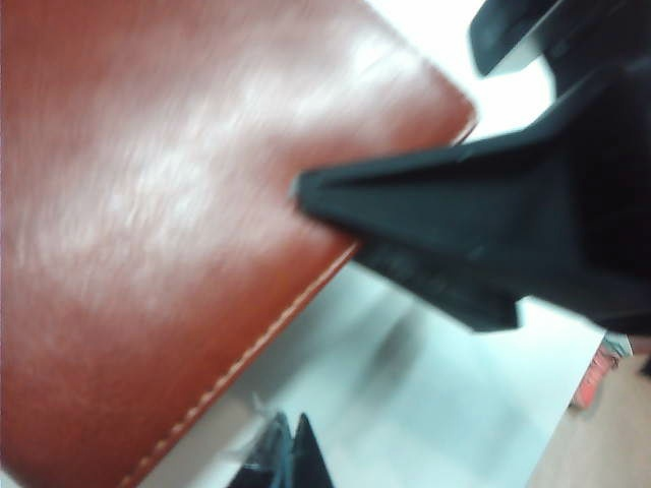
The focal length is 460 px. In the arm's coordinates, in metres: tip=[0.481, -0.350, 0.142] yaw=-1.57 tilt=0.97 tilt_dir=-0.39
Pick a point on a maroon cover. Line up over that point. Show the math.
Maroon cover: at (153, 224)
Going straight down, the gripper lands at: (185, 422)
Offset right in the picture ≈ -0.031 m
Offset up in the picture ≈ 0.045 m
Picture right, in the arm's axes = (cos(yaw), sin(yaw)) = (cos(-1.57), sin(-1.57)) = (0.001, -1.000)
Picture up, in the arm's axes = (-sin(yaw), cos(yaw)) = (1.000, 0.001)
Move = offset right · picture right + offset up · picture up = -0.031 · (0.001, -1.000) + 0.045 · (1.000, 0.001) = (0.045, 0.031) m
New position = tip + move = (0.481, -0.350) + (0.045, 0.031) = (0.526, -0.319) m
Distance to move = √(0.045² + 0.031²) = 0.055 m
Lined up before moving (within 0.02 m)? 0.055 ≥ 0.02, so no
